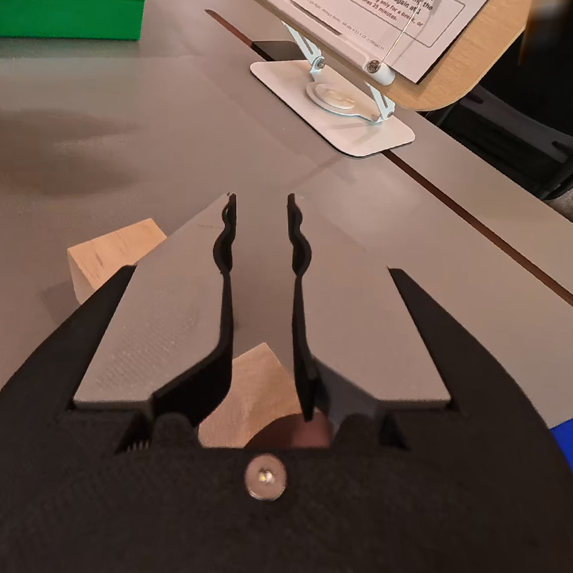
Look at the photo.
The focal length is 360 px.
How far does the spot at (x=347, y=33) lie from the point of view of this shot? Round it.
32 centimeters.

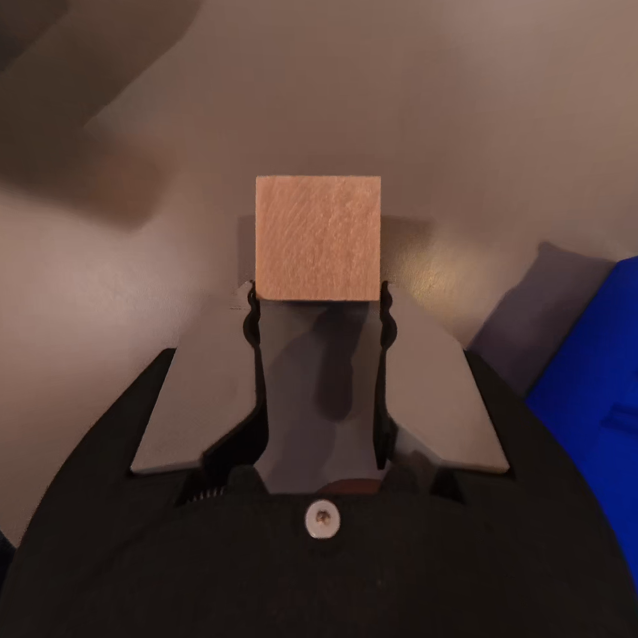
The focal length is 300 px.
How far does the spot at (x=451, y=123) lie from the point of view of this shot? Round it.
17 centimeters.

